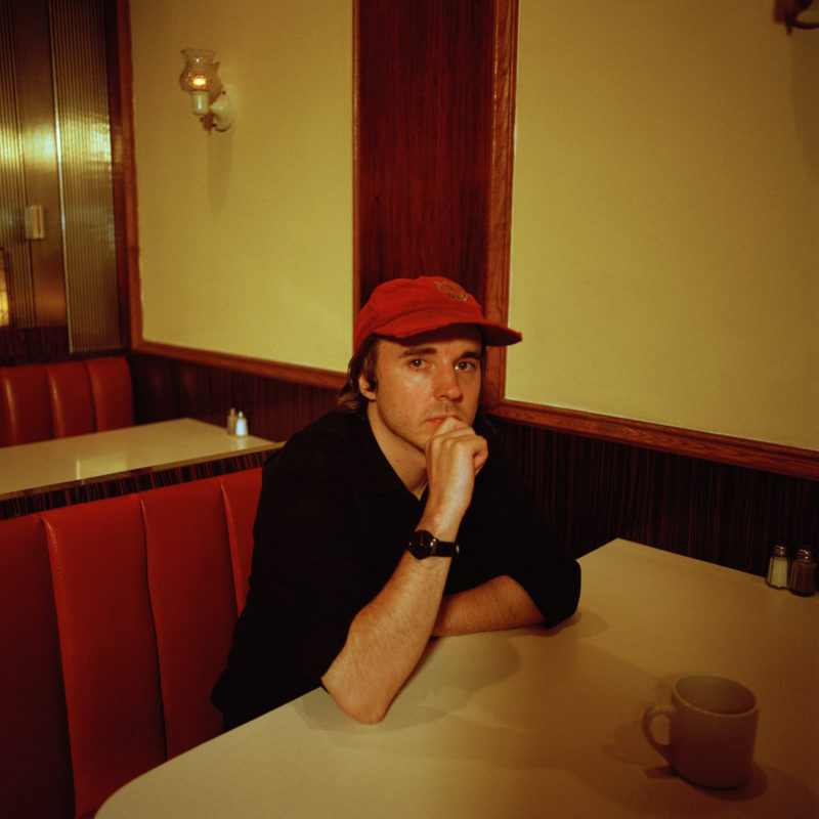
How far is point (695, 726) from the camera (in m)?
0.846
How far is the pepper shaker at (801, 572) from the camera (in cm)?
143.8
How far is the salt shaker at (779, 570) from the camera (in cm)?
148.0
